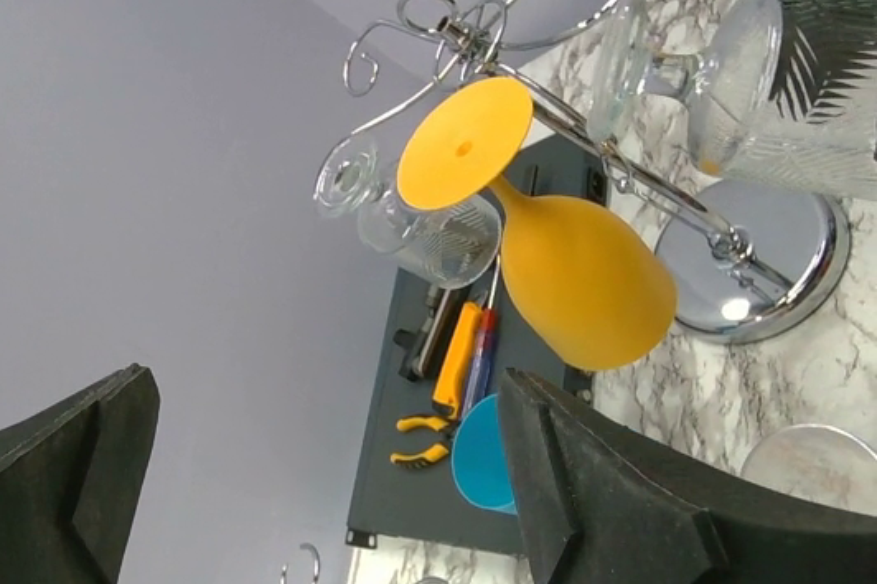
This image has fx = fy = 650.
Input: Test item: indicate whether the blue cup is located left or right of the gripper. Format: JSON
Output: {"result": "right"}
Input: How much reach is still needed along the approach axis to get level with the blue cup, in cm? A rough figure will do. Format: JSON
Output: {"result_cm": 14}
